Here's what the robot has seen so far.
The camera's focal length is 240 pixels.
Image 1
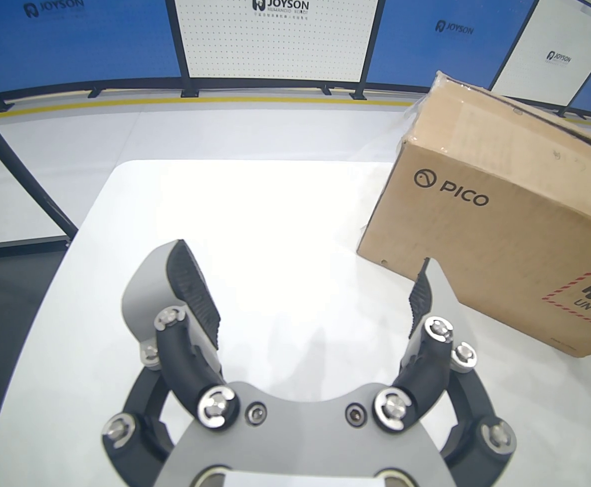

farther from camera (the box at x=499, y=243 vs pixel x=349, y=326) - Pixel x=349, y=326.
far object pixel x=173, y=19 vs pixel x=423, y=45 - Pixel x=423, y=45.
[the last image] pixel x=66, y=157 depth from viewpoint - 1.33m.
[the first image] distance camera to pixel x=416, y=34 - 1.85m.
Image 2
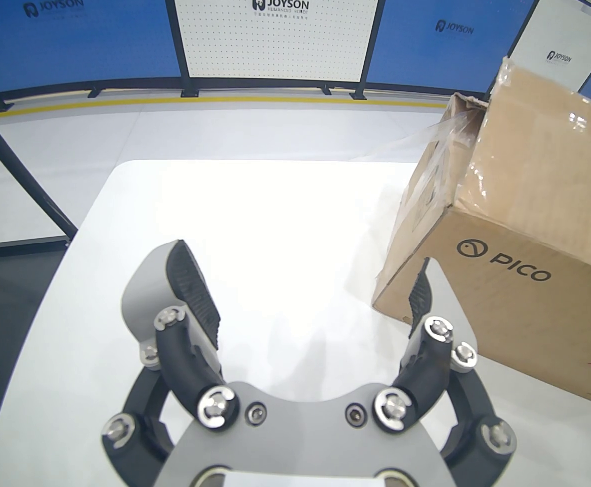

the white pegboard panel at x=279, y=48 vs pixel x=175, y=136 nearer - Pixel x=175, y=136.
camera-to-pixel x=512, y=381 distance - 0.23m.
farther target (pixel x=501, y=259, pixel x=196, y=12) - Pixel x=196, y=12.
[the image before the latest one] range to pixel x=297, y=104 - 1.97m.
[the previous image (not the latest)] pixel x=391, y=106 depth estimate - 2.12m.
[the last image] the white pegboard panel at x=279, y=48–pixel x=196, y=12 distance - 0.61m.
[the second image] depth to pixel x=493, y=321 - 0.20m.
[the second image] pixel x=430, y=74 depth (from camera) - 2.12m.
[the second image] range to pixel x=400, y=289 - 0.23m.
